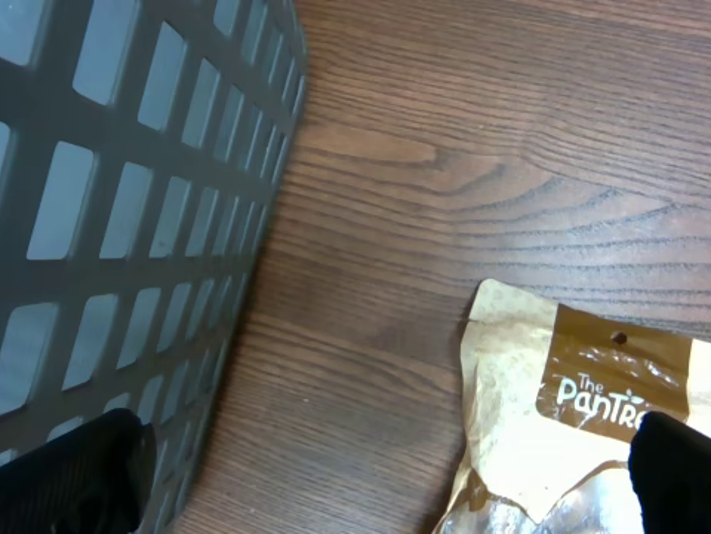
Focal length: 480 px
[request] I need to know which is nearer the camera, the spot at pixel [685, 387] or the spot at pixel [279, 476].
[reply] That would be the spot at pixel [685, 387].
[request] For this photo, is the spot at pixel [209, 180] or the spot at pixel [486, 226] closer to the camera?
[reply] The closer one is the spot at pixel [209, 180].
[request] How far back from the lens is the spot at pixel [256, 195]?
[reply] About 25.2 cm from the camera.
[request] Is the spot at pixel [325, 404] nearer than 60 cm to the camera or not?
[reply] Yes.
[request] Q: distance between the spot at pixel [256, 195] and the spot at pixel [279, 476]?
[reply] Estimated: 17.2 cm.
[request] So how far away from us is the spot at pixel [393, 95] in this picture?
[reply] It's roughly 28.1 cm from the lens.
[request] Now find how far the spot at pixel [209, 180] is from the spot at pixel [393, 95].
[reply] My estimate is 13.9 cm.
